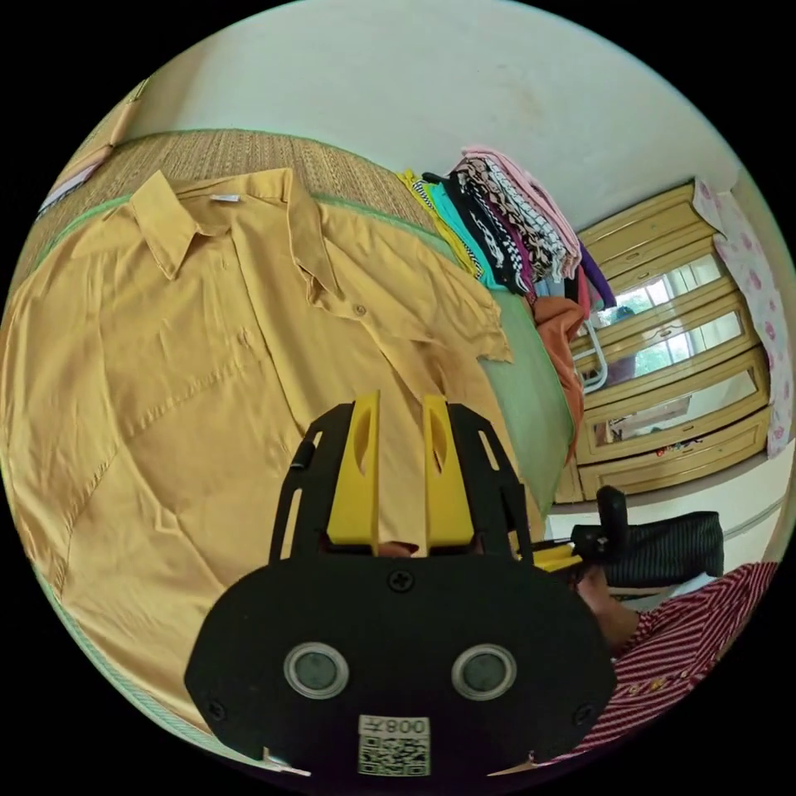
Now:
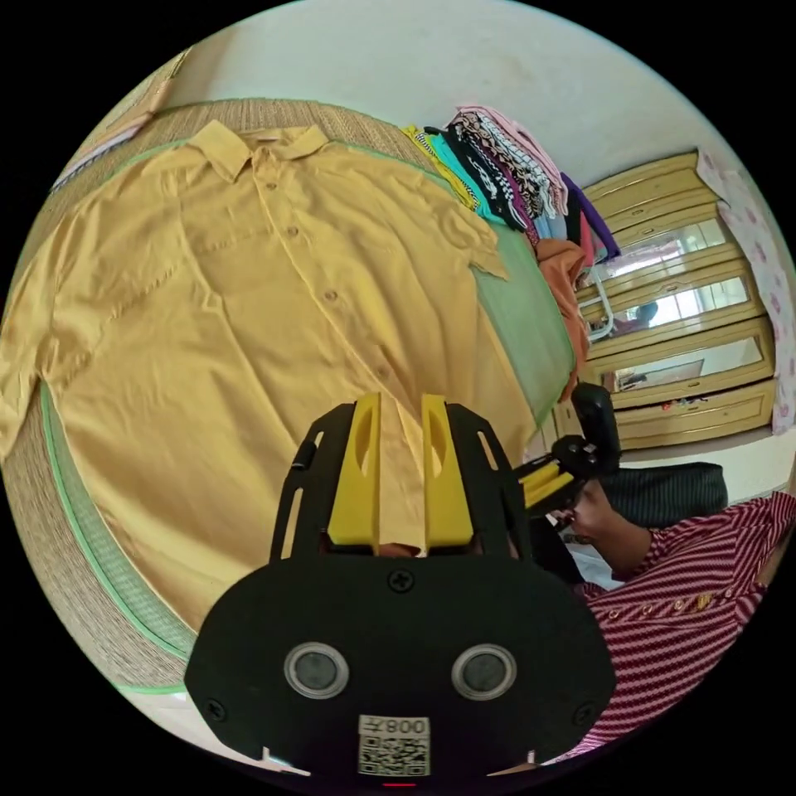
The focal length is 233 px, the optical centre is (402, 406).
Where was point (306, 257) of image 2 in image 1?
[273, 418]
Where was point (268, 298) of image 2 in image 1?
[230, 495]
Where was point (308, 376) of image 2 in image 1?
hidden
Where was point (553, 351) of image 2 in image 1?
[553, 431]
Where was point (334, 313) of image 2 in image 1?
hidden
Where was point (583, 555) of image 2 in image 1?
hidden
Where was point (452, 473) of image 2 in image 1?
moved
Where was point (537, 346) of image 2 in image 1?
[539, 433]
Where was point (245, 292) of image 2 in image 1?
[200, 490]
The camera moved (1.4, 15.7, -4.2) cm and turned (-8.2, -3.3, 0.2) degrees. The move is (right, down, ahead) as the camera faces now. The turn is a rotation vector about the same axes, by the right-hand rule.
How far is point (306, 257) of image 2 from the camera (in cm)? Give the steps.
Match in image 1: (273, 418)
Lens distortion: too large to triangulate
Estimated depth ≈ 22.6 cm
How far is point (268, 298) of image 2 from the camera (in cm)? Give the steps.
Match in image 1: (230, 495)
Lens distortion: too large to triangulate
Estimated depth ≈ 19.9 cm
